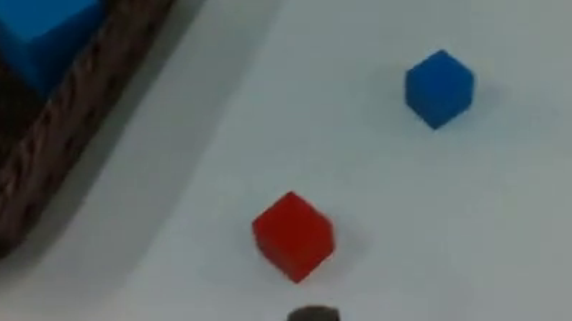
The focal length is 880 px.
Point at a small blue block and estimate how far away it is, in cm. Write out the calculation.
Position in the image: (438, 88)
Endpoints: (410, 108), (468, 68)
Size in the image = √((468 − 410)² + (108 − 68)²) = 70 px
Real size ≈ 4.2 cm
Depth = focal length × real size / size in the image = 880 × 4.2 / 70 = 52.8 cm
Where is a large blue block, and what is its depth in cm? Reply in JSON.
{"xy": [43, 23], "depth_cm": 49.1}
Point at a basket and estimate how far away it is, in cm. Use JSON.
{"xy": [136, 39], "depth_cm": 51.9}
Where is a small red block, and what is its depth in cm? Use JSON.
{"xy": [294, 233], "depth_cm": 43.6}
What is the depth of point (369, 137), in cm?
50.9
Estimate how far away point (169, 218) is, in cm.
48.0
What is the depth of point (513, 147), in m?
0.498
